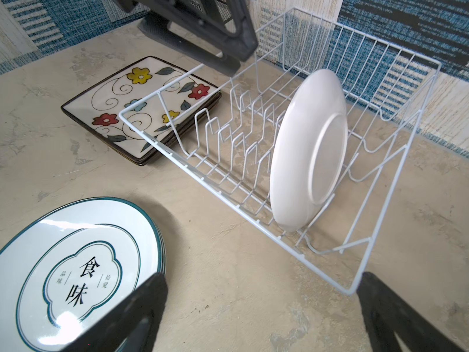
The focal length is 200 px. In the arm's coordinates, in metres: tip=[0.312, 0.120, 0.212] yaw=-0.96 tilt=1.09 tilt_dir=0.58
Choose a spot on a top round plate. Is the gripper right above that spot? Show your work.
Top round plate: pixel (77, 260)
Spot straight below the gripper: (253, 312)
Error right in the picture ~ -0.240 m
Error up in the picture ~ 0.048 m
Picture right, in the arm's axes = (cos(yaw), sin(yaw)) = (cos(-0.96), sin(-0.96)) = (0.574, -0.819)
Picture up, in the arm's axes = (-sin(yaw), cos(yaw)) = (0.819, 0.574)
Move = error right * picture right + error up * picture up = -0.240 * (0.574, -0.819) + 0.048 * (0.819, 0.574) = (-0.098, 0.224) m
Goal = tip + move = (0.312, 0.120) + (-0.098, 0.224) = (0.214, 0.344) m
Distance to move = sqrt((-0.098)**2 + 0.224**2) = 0.244 m
Lined up (within 0.02 m)? 0.244 >= 0.02, so no
